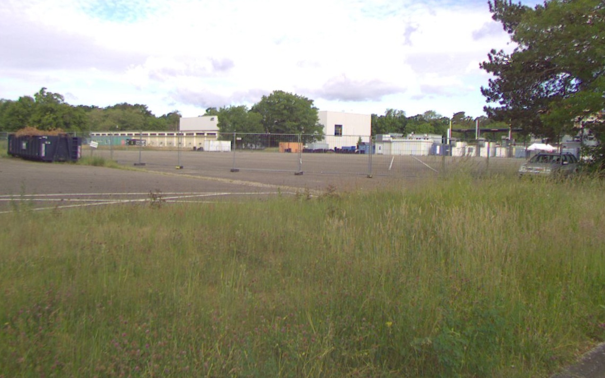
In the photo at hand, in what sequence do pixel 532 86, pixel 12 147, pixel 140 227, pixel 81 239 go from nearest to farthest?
pixel 81 239 → pixel 140 227 → pixel 532 86 → pixel 12 147

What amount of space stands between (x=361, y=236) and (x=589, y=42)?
22380 millimetres

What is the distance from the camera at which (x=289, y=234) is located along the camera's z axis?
658 cm

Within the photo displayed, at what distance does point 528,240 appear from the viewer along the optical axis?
18.8ft

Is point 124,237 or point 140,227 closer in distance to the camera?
point 124,237

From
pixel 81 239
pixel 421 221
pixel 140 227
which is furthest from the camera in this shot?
pixel 421 221

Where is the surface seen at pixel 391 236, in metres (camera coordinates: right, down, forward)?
(1.04, 0.53, 6.38)

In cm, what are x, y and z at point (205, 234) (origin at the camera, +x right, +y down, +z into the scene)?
(-116, 53, 623)

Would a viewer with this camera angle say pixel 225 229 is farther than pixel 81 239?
Yes

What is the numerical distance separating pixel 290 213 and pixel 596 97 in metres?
20.2

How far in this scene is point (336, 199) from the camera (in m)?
9.66

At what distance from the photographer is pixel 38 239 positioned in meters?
5.07

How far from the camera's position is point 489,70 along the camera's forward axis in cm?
3145

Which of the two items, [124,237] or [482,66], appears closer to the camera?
[124,237]

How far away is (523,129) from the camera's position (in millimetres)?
31005

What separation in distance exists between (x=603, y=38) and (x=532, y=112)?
22.4 ft

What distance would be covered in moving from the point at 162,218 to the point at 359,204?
3037mm

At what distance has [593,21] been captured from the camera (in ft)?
70.9

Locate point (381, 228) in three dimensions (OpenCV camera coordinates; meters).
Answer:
(0.98, 0.47, 6.76)

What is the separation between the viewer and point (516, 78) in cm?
2947

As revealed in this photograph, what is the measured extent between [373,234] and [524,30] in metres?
23.5

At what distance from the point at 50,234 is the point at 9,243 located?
67 cm

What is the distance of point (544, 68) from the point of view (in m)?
31.0
